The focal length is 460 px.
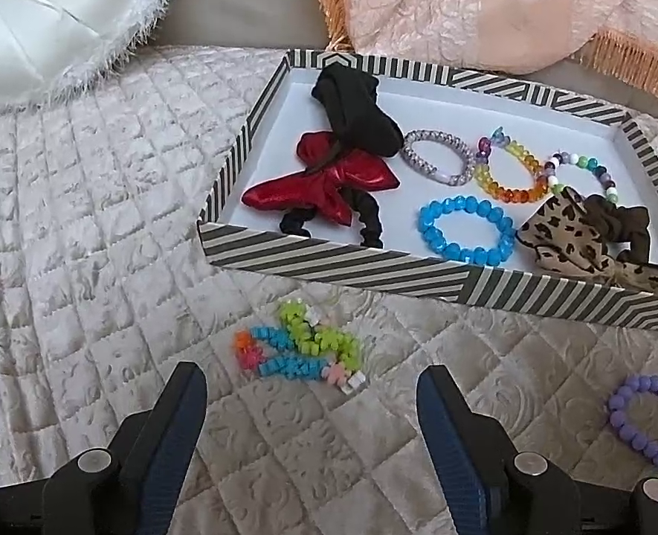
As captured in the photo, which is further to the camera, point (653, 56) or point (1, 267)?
point (653, 56)

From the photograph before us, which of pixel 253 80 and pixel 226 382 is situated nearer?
pixel 226 382

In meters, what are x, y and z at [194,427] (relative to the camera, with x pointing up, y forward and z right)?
(-0.039, 0.103, -0.032)

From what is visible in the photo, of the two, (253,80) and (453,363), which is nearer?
(453,363)

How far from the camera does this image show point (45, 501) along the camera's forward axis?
6.0 centimetres

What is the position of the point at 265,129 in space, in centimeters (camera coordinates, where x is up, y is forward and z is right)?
(10.5, 33.7, -4.8)

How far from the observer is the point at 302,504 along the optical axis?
179mm

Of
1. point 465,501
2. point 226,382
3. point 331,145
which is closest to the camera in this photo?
point 465,501

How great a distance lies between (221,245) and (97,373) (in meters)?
0.097

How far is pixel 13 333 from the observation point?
0.220m

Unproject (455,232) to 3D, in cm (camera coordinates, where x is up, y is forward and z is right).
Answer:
(2.2, 28.6, 8.1)

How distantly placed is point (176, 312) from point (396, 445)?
13.7 centimetres

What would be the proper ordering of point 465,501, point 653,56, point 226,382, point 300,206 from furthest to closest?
point 653,56
point 300,206
point 226,382
point 465,501

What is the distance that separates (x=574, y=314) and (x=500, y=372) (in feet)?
0.205

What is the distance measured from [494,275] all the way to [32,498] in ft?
0.712

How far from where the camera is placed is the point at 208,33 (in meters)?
0.514

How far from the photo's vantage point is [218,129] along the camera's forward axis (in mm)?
362

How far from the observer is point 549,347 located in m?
0.236

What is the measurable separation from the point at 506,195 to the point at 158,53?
1.398ft

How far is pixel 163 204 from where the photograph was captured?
0.990 ft

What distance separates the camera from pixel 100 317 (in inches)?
9.45

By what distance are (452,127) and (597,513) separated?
0.345 m

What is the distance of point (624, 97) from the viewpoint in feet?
1.412
